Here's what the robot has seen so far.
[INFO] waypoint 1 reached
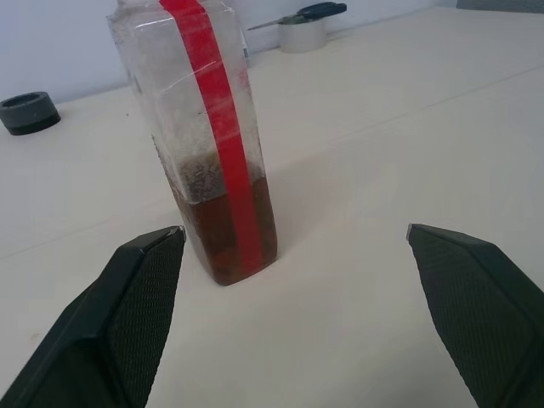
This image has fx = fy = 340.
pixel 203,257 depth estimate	19.0cm
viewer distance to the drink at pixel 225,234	17.4cm
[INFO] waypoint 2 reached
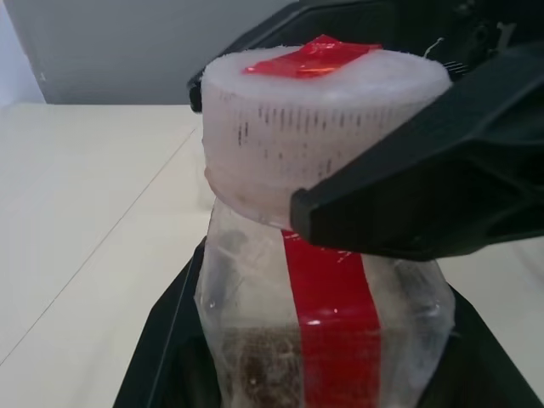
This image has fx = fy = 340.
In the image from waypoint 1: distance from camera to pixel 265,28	64.5cm
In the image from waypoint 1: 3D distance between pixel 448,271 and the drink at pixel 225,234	11.5cm
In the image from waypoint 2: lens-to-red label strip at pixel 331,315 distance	5.5cm
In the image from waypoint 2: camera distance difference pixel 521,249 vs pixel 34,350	7.4cm
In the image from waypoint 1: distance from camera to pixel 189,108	13.8cm
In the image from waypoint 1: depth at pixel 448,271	8.1cm
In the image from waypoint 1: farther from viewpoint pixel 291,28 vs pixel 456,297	pixel 291,28
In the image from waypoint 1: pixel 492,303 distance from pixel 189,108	12.2cm
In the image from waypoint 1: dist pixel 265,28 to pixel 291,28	8.1cm
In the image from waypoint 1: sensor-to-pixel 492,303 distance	6.6cm
